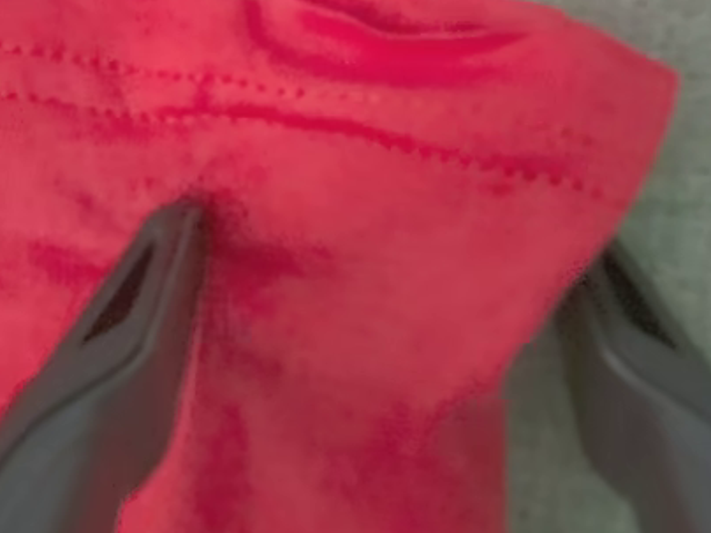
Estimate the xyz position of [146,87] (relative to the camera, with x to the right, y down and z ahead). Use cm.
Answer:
(-2.4, -2.1, 9.7)

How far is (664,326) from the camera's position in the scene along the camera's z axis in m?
0.083

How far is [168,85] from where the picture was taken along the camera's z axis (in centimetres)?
9.6

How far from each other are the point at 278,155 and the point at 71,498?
0.134ft

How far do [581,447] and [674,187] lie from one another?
0.093 ft

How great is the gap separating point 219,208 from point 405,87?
2.5cm

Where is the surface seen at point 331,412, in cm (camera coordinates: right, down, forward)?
(-0.3, 1.6, 9.5)

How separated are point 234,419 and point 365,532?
0.018 metres

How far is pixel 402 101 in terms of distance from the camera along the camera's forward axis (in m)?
0.089

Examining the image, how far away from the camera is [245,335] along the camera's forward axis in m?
0.097

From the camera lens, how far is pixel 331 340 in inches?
3.74

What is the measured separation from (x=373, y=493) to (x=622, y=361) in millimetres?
31

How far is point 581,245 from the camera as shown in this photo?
87 mm

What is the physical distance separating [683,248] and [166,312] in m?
0.052

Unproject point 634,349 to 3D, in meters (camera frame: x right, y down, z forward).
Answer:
(0.026, 0.008, 0.081)

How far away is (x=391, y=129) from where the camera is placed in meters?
0.090

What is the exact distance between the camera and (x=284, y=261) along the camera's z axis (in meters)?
0.096

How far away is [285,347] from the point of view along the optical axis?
9.6 centimetres
